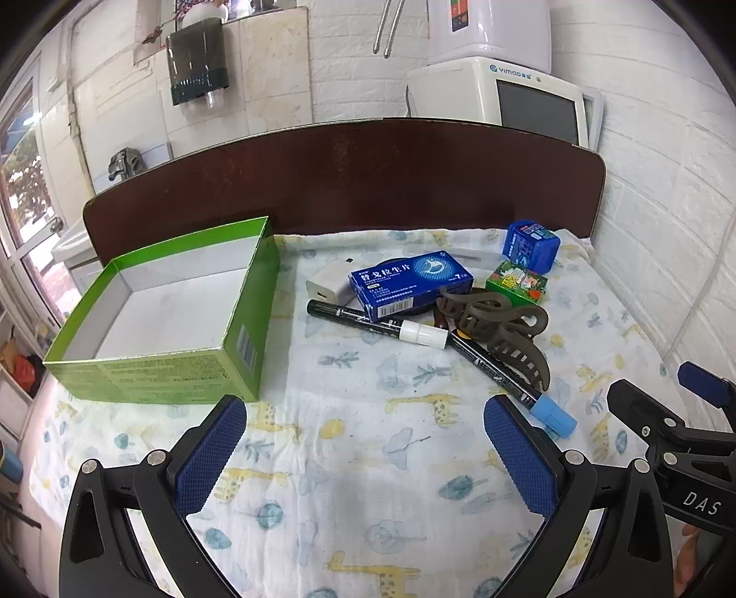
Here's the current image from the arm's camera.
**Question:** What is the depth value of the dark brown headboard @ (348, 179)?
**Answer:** 30.3 centimeters

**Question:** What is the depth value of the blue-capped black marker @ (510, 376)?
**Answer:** 20.0 centimeters

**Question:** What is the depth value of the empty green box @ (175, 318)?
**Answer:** 28.6 centimeters

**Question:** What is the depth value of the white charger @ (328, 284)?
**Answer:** 27.8 centimeters

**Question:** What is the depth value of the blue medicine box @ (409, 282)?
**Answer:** 25.4 centimeters

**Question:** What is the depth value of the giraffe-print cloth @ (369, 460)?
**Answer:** 17.2 centimeters

